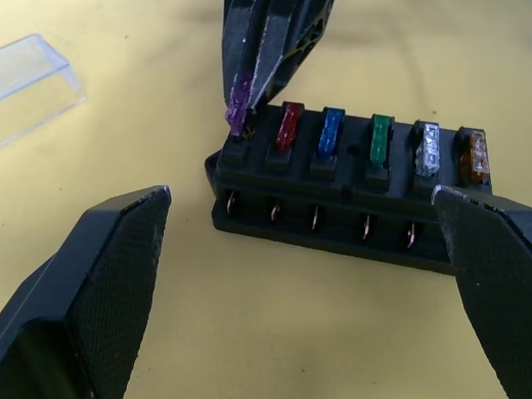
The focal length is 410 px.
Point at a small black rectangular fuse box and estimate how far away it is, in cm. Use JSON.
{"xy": [341, 183], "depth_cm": 13.1}
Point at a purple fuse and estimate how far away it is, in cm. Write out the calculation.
Pixel: (236, 112)
Edge pixels: (231, 135), (245, 74)
Size in pixels = √((245 - 231)² + (135 - 74)²) = 63 px
Physical size ≈ 2.1 cm
Depth = focal length · physical size / size in pixels = 410 · 2.1 / 63 = 13.7 cm
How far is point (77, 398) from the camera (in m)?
0.061
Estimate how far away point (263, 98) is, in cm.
12.9
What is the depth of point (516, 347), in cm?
7.0
